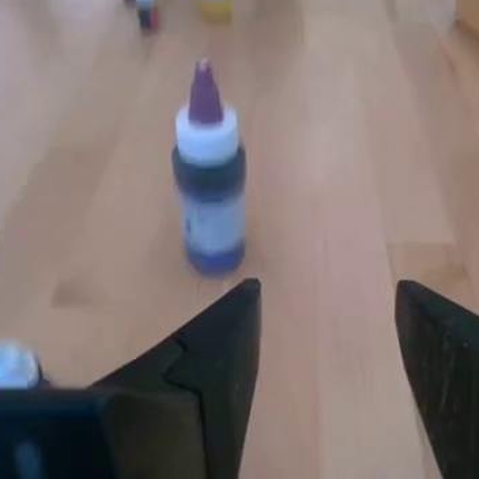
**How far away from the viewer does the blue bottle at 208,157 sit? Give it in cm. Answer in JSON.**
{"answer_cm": 18.9}

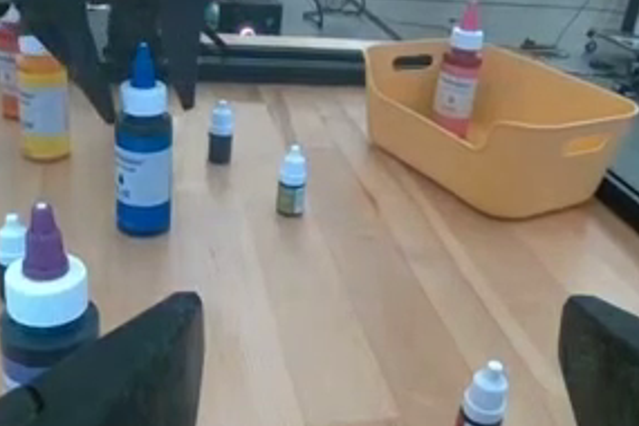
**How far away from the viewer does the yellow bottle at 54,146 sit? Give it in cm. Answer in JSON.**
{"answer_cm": 52.8}

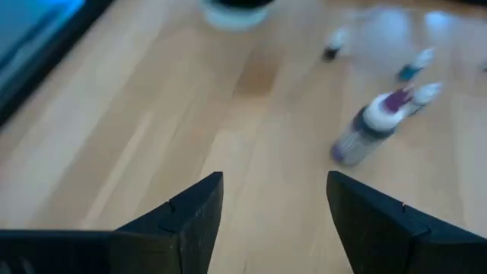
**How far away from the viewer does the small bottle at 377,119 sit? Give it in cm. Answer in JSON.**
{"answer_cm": 20.8}

